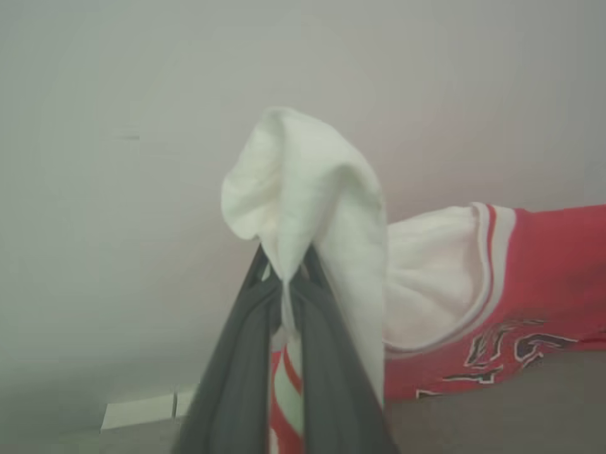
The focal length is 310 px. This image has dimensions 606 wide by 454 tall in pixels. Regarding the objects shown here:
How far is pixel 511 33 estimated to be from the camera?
24.1 cm

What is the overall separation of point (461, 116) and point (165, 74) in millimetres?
250

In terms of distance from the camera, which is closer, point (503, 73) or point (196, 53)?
point (196, 53)

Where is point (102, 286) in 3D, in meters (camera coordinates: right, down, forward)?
(-0.211, 0.063, 0.321)

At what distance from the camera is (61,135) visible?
23.6 cm

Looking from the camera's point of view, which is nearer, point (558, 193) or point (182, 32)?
point (182, 32)

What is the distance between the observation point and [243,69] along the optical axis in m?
0.229

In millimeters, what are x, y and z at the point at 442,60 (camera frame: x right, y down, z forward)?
(113, -136, 245)

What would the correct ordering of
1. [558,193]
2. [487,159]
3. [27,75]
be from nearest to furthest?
[27,75] → [487,159] → [558,193]

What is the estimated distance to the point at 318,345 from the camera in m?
0.067

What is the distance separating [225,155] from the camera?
0.263 meters

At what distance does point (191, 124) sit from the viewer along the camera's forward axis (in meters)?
0.246

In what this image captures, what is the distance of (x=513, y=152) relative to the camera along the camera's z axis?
30.2 centimetres

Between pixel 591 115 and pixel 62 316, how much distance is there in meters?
0.592

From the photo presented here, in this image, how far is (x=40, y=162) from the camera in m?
0.245

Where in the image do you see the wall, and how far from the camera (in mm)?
(54,157), 244 mm

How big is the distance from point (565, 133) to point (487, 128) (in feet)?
0.296

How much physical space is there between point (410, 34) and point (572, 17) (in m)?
0.144

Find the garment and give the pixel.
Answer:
(579, 264)
